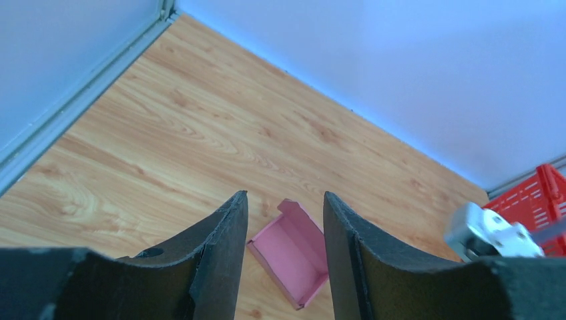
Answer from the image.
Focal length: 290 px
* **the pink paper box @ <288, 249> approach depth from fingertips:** 0.112 metres
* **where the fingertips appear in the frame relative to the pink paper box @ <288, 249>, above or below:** above
